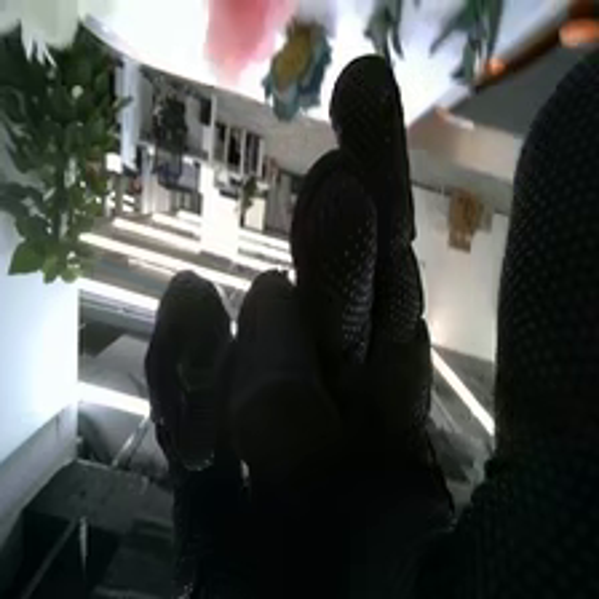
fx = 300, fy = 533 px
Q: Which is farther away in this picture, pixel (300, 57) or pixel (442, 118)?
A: pixel (442, 118)
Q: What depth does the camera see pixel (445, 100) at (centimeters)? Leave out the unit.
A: 21.0
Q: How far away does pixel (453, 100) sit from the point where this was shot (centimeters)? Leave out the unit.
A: 20.7
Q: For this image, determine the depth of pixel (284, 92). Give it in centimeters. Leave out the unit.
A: 18.8
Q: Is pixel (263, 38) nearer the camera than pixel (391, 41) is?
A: Yes
